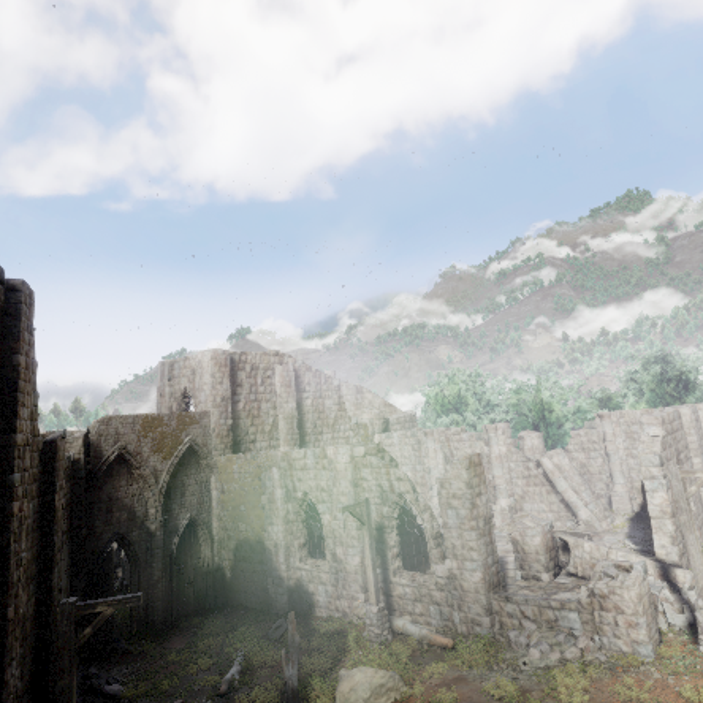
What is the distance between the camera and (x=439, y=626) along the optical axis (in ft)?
63.5

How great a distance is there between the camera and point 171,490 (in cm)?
2624

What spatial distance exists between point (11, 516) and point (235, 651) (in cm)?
1160

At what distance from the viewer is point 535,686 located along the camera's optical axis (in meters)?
14.3

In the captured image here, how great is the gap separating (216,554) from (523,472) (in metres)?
18.4

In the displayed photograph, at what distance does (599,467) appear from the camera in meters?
33.9

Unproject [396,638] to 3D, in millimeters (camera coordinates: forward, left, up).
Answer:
(19026, -1558, -10022)

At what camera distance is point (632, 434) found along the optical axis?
32658mm

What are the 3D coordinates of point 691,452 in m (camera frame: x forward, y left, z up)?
(26.18, -16.82, -4.87)

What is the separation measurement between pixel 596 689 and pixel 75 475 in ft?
65.1

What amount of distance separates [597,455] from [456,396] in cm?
1873

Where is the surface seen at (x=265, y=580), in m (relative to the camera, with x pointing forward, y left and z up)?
(25.50, 4.19, -10.87)

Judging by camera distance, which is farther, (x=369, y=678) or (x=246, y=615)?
(x=246, y=615)

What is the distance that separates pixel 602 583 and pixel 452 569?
16.2 feet

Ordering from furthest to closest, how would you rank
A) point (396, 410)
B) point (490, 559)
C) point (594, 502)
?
point (396, 410) → point (594, 502) → point (490, 559)

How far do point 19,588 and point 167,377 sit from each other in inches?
765

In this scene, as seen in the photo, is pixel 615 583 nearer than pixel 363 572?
Yes

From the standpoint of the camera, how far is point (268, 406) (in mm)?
32068

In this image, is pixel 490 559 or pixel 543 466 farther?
pixel 543 466

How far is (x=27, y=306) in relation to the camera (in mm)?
13687

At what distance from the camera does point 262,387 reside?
3191 cm

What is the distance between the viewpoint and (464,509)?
60.5ft

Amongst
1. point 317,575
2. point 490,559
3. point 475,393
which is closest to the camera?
point 490,559
